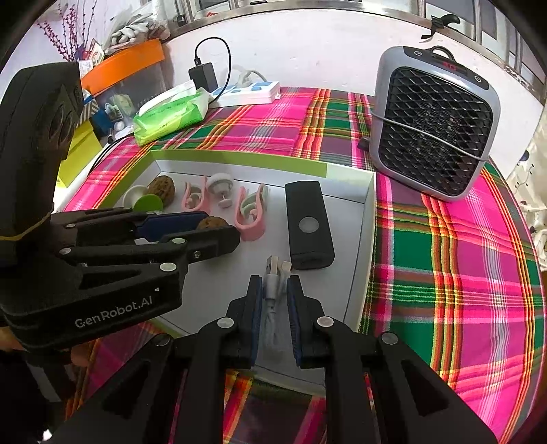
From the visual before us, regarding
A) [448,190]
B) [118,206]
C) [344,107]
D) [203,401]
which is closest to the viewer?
[203,401]

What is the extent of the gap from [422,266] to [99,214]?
0.242 m

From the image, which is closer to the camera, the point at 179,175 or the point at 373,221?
the point at 373,221

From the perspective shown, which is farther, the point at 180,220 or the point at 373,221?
the point at 180,220

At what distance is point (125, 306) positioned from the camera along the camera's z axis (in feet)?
0.186

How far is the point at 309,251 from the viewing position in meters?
0.124

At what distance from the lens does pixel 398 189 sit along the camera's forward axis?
17.5 cm

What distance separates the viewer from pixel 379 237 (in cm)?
14.9

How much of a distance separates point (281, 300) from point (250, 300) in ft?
0.119

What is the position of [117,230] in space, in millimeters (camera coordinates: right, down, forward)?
(-102, 1, 112)

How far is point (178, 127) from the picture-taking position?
11.36 inches

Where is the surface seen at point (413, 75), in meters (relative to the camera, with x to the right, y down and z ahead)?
(0.104, -0.114, 0.097)

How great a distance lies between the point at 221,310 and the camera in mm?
130

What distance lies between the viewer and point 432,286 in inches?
4.61

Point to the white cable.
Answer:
[274,290]

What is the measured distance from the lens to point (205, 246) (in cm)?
11.1

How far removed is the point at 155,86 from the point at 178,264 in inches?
24.35
